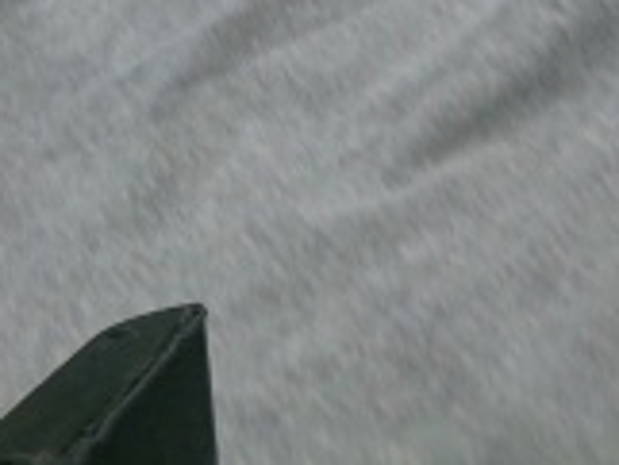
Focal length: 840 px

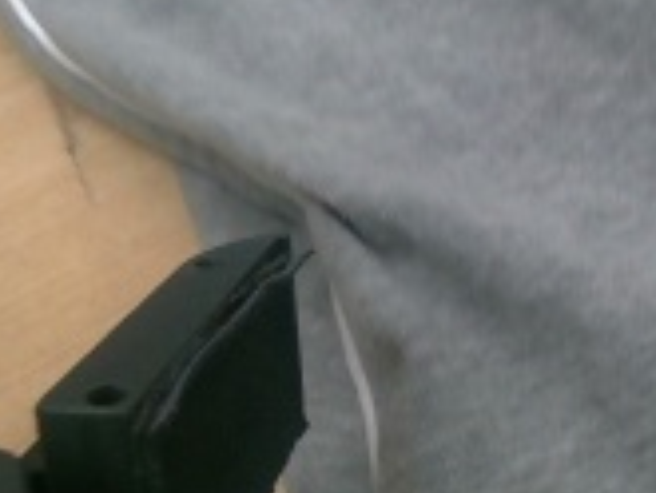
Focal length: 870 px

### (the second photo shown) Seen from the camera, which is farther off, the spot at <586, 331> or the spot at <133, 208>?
the spot at <133, 208>

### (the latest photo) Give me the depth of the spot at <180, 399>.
roughly 2.9 in

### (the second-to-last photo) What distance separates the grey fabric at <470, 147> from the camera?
roughly 8.6 in

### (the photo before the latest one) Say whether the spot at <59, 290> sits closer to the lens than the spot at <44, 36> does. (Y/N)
Y

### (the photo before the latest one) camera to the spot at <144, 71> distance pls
roughly 10.2 in

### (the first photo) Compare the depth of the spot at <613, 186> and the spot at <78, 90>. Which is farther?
the spot at <78, 90>

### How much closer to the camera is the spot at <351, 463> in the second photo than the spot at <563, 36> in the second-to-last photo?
4.4 in

